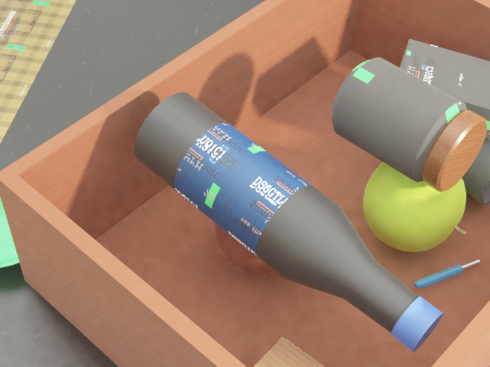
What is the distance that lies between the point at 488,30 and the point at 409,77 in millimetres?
149

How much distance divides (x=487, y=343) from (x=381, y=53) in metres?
0.367

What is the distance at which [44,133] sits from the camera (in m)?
0.743

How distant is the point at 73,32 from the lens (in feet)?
2.745

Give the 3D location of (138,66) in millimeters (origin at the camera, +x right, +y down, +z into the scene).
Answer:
(-103, -113, 806)

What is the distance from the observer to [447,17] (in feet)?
2.365

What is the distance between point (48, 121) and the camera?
75.2cm

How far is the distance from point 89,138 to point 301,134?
226 millimetres

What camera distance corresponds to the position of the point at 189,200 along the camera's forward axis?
57.3 cm

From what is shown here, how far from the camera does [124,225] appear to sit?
0.673 metres

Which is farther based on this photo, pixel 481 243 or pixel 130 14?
pixel 130 14

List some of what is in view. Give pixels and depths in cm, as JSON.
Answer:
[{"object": "jar", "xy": [408, 124], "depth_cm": 56.7}, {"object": "bottle", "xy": [276, 214], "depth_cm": 53.0}]

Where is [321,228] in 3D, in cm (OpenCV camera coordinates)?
(4.8, 2.8, 52.3)

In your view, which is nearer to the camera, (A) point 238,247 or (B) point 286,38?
(A) point 238,247

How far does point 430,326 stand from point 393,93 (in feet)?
0.542

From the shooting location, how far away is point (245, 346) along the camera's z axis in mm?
603

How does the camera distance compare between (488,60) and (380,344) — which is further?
(488,60)

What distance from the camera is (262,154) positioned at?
55.7cm
